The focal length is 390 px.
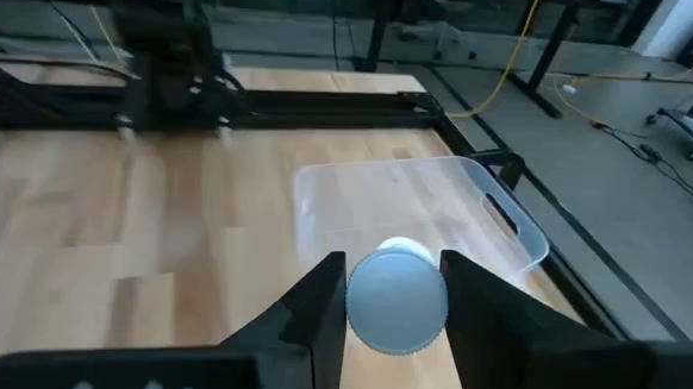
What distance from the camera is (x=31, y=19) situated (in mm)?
2254

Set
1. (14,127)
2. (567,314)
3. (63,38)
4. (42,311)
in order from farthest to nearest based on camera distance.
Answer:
(63,38), (14,127), (567,314), (42,311)

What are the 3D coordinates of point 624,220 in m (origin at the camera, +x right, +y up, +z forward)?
(1.457, -0.137, 1.933)

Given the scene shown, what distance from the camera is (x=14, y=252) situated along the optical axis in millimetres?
317

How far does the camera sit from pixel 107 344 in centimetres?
27.4

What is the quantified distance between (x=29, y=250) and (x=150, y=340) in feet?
0.452

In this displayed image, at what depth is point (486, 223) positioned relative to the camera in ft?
1.428

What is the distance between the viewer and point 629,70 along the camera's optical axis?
383.6cm

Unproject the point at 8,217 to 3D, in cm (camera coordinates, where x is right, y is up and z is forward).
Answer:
(-29.1, -2.0, 34.2)

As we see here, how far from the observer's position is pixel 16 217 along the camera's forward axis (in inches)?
13.51

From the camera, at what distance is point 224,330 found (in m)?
0.296

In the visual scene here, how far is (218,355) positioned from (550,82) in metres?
3.740

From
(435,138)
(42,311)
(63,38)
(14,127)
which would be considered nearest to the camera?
(42,311)

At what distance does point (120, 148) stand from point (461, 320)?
0.451 m

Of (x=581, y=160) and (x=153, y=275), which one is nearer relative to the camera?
(x=153, y=275)

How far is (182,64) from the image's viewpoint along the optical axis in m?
0.443

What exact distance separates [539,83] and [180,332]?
349.1cm

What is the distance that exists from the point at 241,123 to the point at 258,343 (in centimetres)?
46.5

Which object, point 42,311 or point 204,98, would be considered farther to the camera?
point 204,98

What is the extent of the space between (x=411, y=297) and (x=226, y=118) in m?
0.437

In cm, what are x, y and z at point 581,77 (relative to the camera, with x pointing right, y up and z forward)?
(218.2, 108.4, 346.2)

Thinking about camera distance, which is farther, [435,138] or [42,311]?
[435,138]

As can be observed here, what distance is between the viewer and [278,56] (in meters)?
2.669
